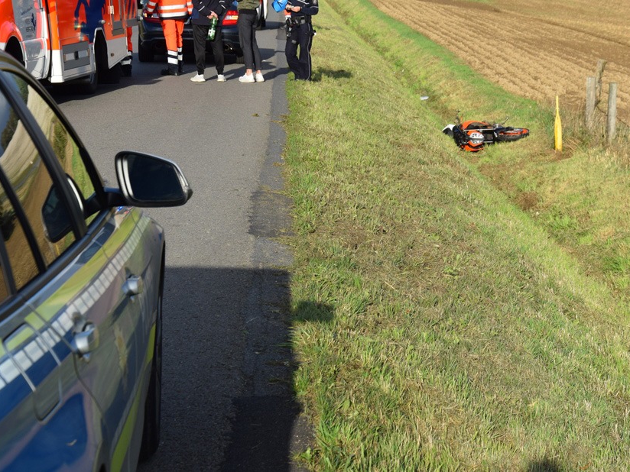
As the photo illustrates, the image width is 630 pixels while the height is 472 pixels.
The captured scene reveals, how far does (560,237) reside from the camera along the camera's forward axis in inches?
535

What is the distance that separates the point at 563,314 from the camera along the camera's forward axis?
7.75 meters

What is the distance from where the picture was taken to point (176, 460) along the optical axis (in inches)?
149

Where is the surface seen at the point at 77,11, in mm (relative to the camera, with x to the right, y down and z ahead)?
(-3382, -3197, 13114)

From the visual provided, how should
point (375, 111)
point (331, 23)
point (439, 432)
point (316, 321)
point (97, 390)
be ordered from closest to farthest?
point (97, 390), point (439, 432), point (316, 321), point (375, 111), point (331, 23)

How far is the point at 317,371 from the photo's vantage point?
4.62 m

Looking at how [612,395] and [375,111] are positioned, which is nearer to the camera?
[612,395]

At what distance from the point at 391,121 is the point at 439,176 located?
11.6 feet

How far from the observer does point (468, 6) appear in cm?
5147

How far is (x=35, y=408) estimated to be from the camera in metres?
1.68

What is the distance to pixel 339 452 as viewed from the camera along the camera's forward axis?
386 cm

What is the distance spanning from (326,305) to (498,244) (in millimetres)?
4046

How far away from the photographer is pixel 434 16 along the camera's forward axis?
42667mm

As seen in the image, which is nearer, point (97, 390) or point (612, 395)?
point (97, 390)

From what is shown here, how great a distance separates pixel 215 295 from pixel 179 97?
9.46m

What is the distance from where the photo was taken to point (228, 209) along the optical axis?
27.1ft

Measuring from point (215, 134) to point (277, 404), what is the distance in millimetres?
8057

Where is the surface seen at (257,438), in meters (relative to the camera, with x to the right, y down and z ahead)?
(-0.25, 0.88, 4.02)

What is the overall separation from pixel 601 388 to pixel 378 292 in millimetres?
1576

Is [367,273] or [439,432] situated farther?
[367,273]

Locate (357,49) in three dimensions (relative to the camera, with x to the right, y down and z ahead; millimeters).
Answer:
(1278, -5628, 27683)

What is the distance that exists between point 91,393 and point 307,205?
628 centimetres

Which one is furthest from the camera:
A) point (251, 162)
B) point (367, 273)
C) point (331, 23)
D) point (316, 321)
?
point (331, 23)
